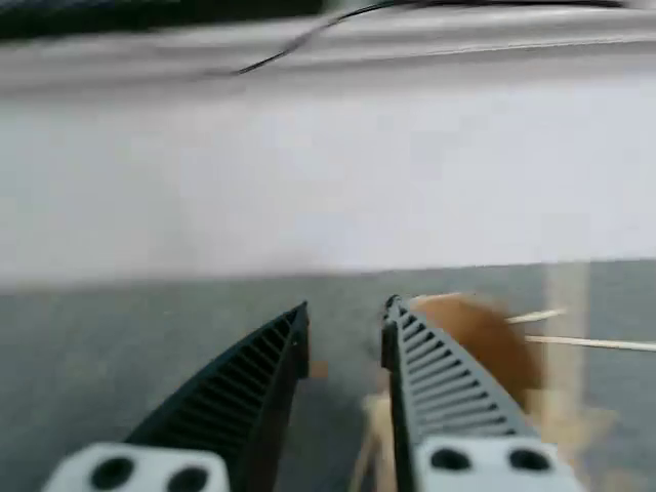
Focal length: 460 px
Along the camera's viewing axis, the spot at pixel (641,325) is 16.8 inches out.
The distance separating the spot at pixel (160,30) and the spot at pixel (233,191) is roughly 5.9 inches.
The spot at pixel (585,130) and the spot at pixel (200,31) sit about 13.2 inches from each other.
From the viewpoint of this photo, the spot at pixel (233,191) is 17.1 inches away.
